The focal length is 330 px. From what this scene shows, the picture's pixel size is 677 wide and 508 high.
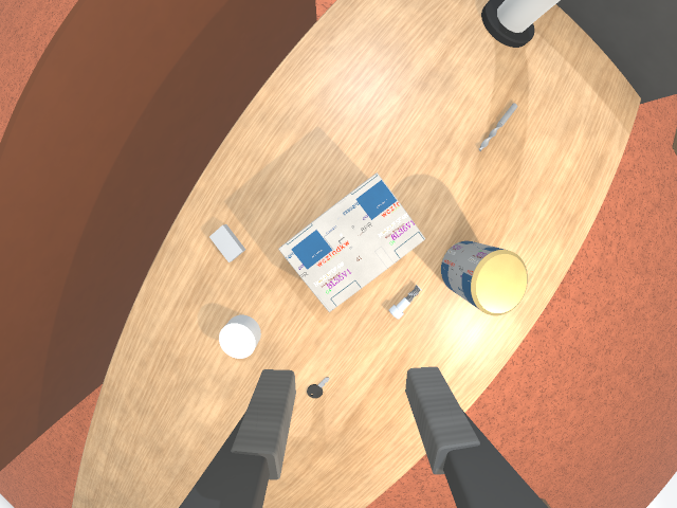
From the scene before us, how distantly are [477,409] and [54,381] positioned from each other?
5.533 ft

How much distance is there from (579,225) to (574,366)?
130.2cm

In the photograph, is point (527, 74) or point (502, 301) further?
point (527, 74)

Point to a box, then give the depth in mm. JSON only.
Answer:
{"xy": [352, 242], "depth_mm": 347}

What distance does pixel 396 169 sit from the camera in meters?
0.410

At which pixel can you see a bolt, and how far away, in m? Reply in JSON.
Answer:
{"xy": [404, 303], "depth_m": 0.419}

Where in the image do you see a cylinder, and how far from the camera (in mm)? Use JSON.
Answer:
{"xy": [240, 337], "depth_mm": 400}

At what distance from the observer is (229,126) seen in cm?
103.8

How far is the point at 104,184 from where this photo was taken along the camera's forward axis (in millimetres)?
597

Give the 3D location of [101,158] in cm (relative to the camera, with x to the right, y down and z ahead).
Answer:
(-49.6, -20.0, 53.5)

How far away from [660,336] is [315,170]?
7.519ft

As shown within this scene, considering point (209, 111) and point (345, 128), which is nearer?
point (345, 128)

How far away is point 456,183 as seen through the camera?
41.4 centimetres

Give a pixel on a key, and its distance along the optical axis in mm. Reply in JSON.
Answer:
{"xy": [316, 388], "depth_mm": 445}

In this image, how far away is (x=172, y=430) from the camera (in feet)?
1.502

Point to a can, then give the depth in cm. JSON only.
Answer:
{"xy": [485, 276], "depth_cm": 31.9}

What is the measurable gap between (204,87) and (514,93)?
731 millimetres

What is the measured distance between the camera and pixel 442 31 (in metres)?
0.383

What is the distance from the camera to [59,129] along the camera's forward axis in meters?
0.381

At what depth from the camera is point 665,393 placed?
1.344 meters

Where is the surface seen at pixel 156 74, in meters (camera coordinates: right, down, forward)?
(-0.378, -0.372, 0.531)

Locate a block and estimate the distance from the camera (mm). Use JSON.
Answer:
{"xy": [227, 242], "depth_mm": 402}
